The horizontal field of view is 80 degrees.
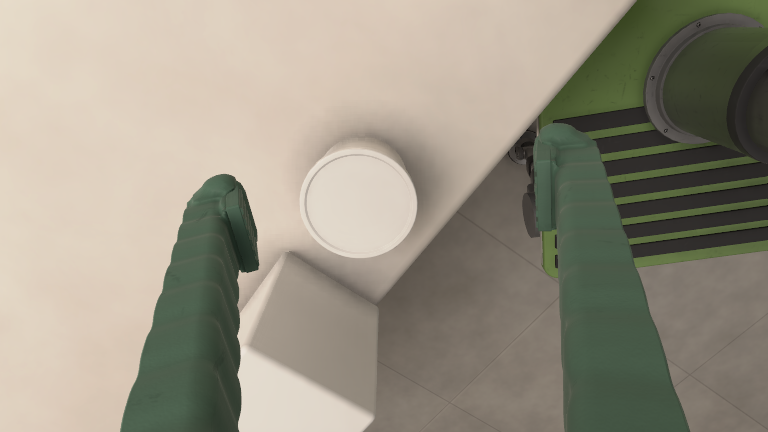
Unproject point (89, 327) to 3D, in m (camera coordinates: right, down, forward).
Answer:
(-0.384, 0.145, 0.598)

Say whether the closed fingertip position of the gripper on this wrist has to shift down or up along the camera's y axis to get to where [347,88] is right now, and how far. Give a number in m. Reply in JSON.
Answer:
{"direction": "up", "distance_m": 0.118}

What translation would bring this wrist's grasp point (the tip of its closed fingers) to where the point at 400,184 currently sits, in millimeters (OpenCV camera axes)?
(13, -15, 202)

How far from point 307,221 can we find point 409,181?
10.7 centimetres

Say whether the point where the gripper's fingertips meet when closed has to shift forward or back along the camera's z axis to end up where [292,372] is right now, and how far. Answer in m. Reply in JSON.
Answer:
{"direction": "forward", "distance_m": 0.166}

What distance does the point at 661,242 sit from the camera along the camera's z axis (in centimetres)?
83.3

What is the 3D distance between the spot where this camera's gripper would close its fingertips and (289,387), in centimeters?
25.2

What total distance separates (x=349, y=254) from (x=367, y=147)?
0.111 metres

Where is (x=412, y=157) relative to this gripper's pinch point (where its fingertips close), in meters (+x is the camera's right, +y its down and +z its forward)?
(0.028, -0.050, 0.272)

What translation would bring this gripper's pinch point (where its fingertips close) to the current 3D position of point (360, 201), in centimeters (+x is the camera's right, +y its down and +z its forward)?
(-2.6, 0.1, 20.9)

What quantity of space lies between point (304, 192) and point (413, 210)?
10.6 cm

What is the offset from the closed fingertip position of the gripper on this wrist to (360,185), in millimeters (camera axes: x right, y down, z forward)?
(-25, -14, 203)

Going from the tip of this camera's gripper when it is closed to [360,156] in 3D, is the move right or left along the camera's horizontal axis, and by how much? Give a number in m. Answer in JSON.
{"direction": "left", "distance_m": 0.025}

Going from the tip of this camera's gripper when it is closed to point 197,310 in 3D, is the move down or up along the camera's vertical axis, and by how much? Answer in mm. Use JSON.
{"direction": "down", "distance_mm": 41}

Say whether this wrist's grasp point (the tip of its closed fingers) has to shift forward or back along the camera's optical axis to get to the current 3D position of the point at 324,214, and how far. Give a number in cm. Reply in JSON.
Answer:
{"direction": "forward", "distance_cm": 21.5}

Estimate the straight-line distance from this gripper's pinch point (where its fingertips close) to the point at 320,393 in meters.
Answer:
0.250

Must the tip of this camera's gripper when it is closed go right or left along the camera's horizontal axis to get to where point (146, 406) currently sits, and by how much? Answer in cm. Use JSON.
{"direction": "left", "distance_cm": 5.1}

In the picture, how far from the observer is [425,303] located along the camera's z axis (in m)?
1.504

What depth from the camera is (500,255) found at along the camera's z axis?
143.2 cm

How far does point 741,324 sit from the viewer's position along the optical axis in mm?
1529
